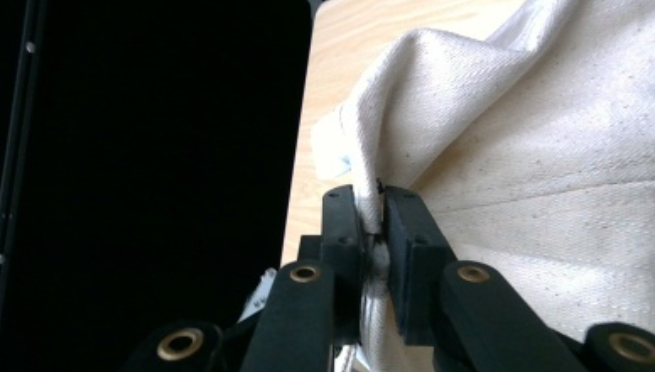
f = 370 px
**Question:** Is the camera closer to the spot at [632, 213] than to the spot at [232, 137]?
**Answer:** Yes

**Question:** Is the camera closer to the spot at [633, 344] than to the spot at [429, 284]?
**Answer:** Yes

**Question:** Is the camera closer to the spot at [573, 274] than to the spot at [433, 249]?
**Answer:** No

**Question:** Can you tell how far the spot at [608, 163] is from the camera?
**Answer:** 15.8 centimetres

**Question:** dist the spot at [232, 137] to the spot at [429, 284]?
**Answer:** 129.8 centimetres

**Question:** Measure the straight-line distance from the spot at [573, 274] to the spot at [433, 249].
**Answer:** 12.7 centimetres

